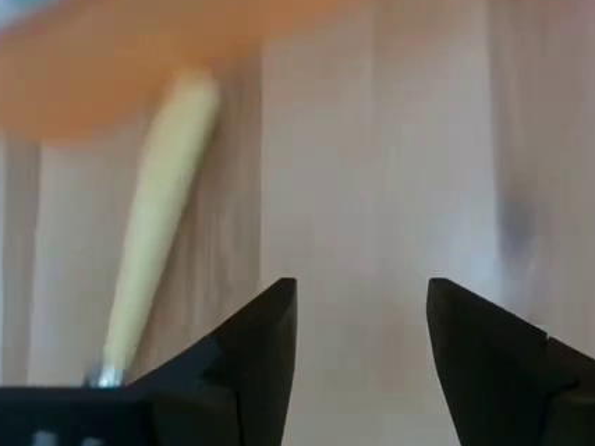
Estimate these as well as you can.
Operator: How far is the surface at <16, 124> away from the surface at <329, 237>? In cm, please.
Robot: Somewhere around 13.7 cm.
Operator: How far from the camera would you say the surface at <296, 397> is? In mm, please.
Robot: I'd estimate 159 mm.
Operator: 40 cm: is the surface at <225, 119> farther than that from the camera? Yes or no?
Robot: no
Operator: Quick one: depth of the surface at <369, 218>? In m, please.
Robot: The camera is 0.162 m from the surface at <369, 218>.
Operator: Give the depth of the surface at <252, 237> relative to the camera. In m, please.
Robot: 0.169 m.
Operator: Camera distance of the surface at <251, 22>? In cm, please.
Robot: Roughly 17.6 cm from the viewpoint.
